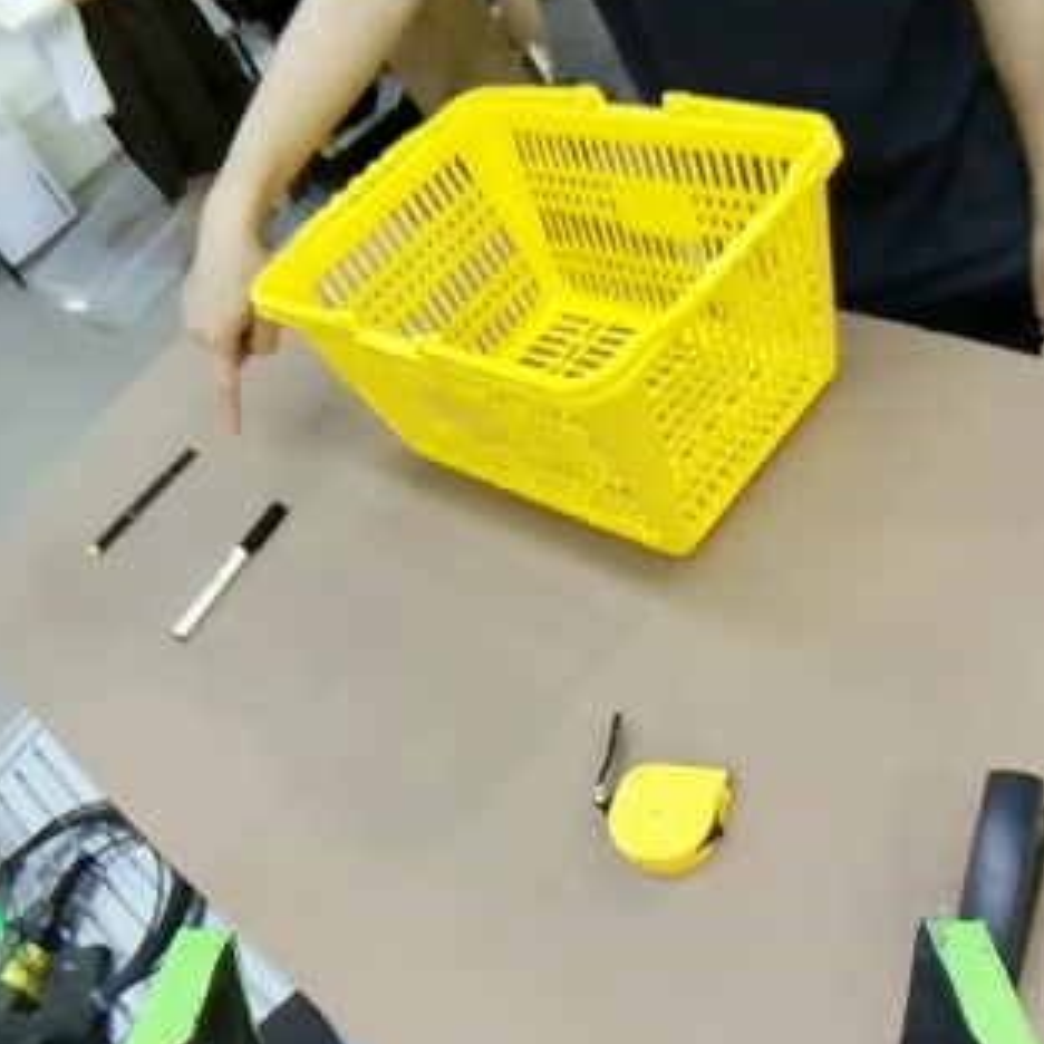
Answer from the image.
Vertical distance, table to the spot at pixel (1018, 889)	0.045 m
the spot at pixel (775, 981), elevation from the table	0.000 m
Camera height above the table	0.565 m
